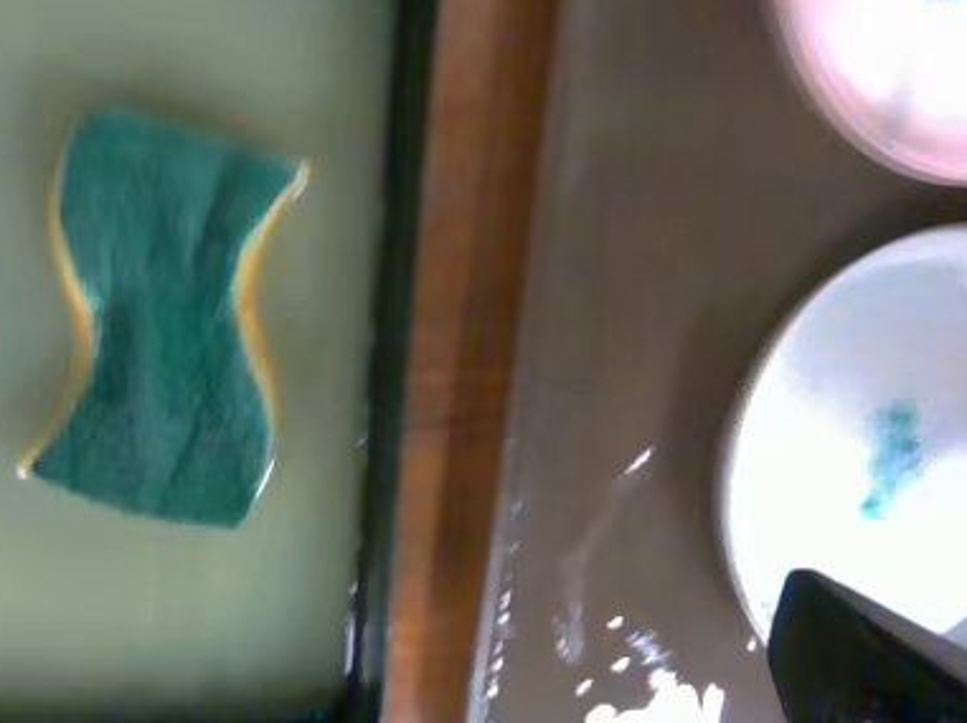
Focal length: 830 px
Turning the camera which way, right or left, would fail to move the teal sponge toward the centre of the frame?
right
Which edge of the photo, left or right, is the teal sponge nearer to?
left
